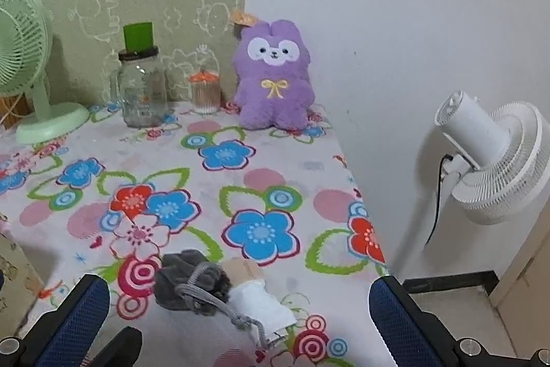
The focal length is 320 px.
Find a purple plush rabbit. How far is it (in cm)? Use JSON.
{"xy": [271, 60], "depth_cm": 50.7}
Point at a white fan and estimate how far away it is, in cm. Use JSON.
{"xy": [501, 168], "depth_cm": 45.2}
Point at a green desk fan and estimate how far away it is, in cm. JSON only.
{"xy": [3, 25], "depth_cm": 35.8}
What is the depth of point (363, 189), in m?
0.771
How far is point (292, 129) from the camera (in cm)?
52.8
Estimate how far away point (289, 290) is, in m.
0.268
